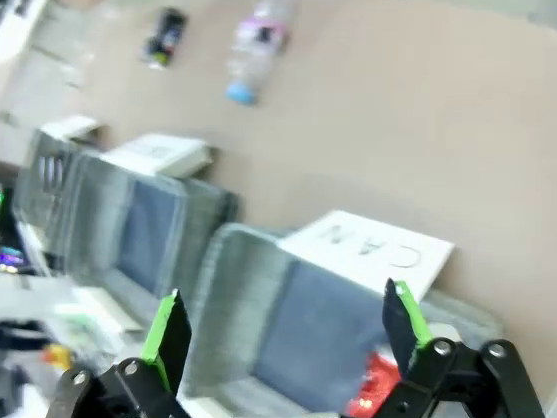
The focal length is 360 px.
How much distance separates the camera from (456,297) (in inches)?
12.47

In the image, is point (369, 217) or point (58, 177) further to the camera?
point (58, 177)

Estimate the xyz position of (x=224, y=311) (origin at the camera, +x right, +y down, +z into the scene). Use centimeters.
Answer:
(-6.2, 11.7, 40.1)

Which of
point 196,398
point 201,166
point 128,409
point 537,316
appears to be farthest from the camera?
point 201,166

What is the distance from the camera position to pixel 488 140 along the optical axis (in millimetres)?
328

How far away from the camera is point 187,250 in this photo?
1.372 feet

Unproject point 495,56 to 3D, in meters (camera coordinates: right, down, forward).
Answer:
(0.248, -0.174, 0.337)

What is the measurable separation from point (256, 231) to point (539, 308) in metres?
0.29

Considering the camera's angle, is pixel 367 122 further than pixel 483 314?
Yes

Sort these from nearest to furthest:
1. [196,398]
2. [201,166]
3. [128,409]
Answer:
[128,409], [196,398], [201,166]

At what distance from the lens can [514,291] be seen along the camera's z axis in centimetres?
28.8

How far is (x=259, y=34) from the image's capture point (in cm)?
50.4

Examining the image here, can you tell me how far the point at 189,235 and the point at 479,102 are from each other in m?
0.36

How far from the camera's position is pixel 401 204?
0.37 meters

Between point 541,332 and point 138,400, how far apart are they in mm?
344

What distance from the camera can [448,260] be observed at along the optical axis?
329 millimetres

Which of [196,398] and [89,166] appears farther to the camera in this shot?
[89,166]

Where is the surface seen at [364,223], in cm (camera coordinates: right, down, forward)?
(8.6, 1.4, 35.4)

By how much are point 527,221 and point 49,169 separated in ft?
2.86

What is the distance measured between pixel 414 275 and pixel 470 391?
187mm

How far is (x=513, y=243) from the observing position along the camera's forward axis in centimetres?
29.8

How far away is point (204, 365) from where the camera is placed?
0.39 m

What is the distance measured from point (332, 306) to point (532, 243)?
0.722 ft
